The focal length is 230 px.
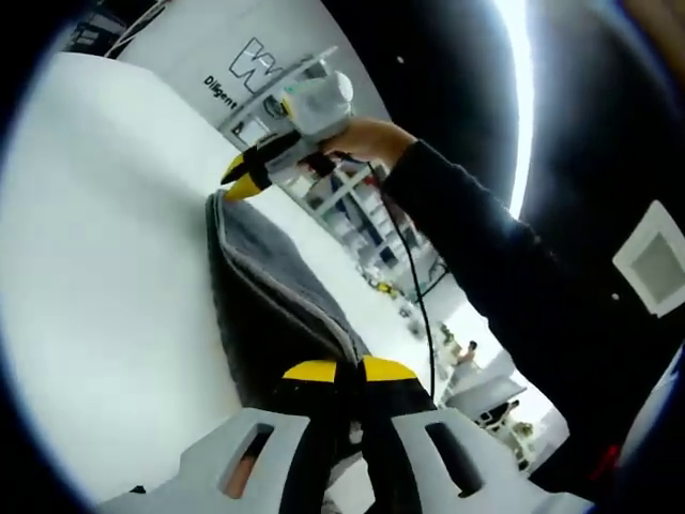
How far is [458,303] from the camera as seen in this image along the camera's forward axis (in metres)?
5.243

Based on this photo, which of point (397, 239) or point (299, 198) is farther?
point (397, 239)

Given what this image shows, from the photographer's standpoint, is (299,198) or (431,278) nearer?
(431,278)

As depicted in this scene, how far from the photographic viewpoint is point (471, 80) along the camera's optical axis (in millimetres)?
1625

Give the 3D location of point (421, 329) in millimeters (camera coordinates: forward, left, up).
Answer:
(1148, -401, -392)

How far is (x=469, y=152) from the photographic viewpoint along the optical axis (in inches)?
105.83

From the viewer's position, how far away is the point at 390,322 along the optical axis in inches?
31.41

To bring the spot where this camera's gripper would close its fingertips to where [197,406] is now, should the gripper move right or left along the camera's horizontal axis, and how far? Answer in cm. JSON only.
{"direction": "left", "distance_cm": 7.0}

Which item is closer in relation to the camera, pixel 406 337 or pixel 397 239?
pixel 406 337

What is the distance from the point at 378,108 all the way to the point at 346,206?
1.710m

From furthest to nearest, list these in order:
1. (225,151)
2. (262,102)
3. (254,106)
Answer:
(262,102) → (254,106) → (225,151)

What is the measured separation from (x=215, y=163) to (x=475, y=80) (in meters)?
2.628

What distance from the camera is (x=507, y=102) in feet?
4.922

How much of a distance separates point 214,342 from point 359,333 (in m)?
0.303

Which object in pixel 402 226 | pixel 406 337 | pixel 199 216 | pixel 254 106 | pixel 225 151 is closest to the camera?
pixel 199 216

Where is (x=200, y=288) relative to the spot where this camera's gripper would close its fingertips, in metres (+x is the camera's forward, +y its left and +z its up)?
(0.021, 0.108, 0.027)

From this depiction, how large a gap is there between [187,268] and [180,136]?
1.218 feet

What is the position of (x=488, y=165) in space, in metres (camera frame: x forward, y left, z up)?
(2.574, -1.991, 1.287)

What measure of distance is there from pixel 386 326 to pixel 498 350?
17.958ft

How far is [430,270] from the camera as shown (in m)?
2.088

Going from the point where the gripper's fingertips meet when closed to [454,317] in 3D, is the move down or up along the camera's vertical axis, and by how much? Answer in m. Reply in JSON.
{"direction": "down", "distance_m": 1.462}

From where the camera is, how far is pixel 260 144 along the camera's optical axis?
0.850 ft

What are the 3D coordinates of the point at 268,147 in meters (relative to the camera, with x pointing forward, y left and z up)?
(0.254, 0.101, 0.140)

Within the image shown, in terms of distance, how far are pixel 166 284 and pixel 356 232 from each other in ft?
11.646

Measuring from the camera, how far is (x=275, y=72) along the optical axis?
184.7 cm

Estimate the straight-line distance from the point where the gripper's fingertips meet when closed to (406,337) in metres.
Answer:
0.784

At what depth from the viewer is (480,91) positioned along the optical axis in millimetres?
1671
